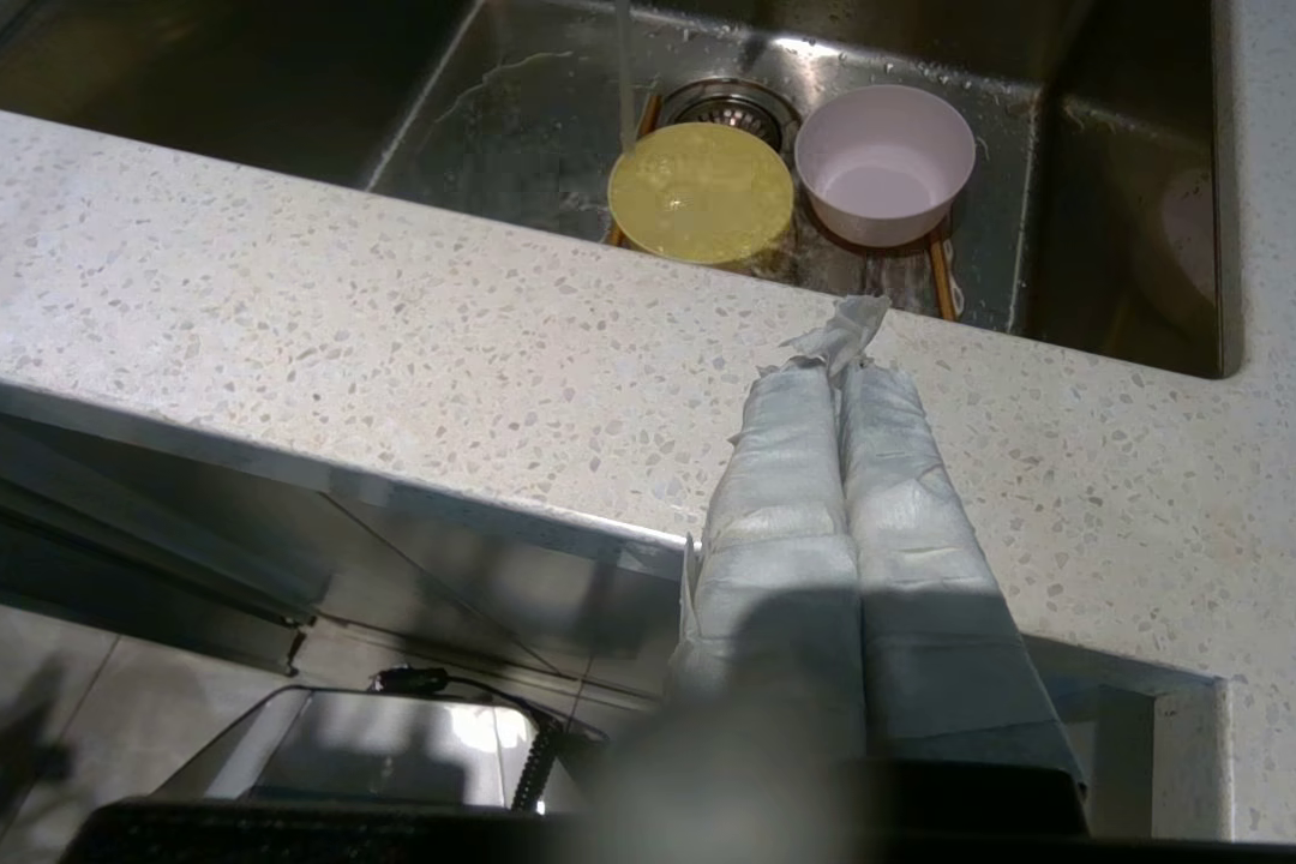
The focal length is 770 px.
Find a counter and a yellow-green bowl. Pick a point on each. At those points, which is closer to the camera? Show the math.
Counter: pixel (343, 311), depth ~ 25.5 cm
Yellow-green bowl: pixel (697, 193), depth ~ 50.5 cm
Compare the depths: 25.5 < 50.5
Closer: counter
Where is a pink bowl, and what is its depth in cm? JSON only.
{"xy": [883, 163], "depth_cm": 55.0}
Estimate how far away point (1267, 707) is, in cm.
21.5
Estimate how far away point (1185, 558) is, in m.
0.23
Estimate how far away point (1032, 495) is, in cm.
24.0
